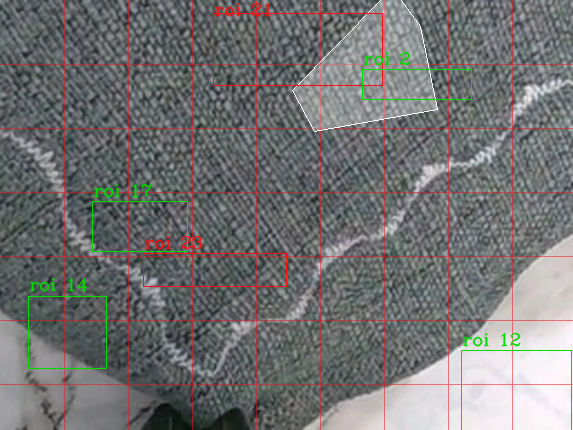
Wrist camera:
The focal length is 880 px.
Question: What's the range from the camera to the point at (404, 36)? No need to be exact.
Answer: The estimated depth of the point at (404, 36) from the camera is 13 centimeters.

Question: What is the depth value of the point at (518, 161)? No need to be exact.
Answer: The camera depth at the point at (518, 161) is 15 centimeters.

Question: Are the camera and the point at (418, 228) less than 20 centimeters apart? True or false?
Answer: True.

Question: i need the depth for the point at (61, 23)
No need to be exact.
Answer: From the look of it, the point at (61, 23) is 11 centimeters from the camera.

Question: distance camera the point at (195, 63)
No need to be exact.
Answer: The point at (195, 63) is at a depth of 12 centimeters.

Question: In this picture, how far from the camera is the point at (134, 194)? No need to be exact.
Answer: The distance between the lens and the point at (134, 194) is 13 centimeters.

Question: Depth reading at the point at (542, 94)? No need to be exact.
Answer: The depth of the point at (542, 94) is 14 centimeters.

